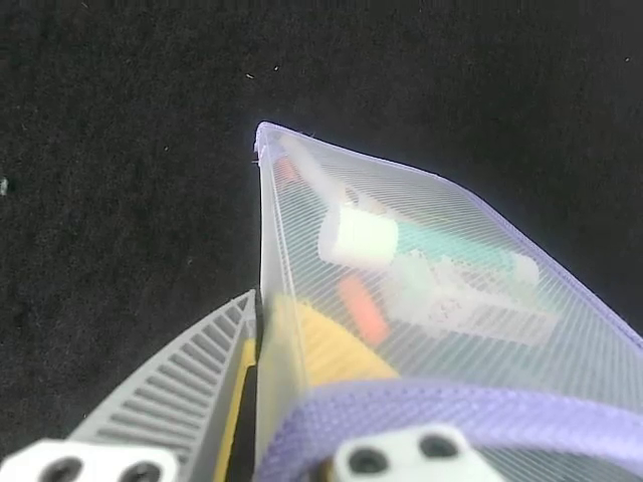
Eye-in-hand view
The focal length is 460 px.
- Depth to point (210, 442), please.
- The distance from the camera to point (210, 442) is 8.7 centimetres.
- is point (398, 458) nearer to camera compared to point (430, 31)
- Yes
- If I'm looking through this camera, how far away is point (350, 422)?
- Along the camera's viewing axis, point (350, 422) is 8.7 centimetres out.
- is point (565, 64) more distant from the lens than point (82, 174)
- Yes
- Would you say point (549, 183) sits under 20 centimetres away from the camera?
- No
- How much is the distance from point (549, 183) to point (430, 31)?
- Point (549, 183) and point (430, 31) sit about 12.1 centimetres from each other.
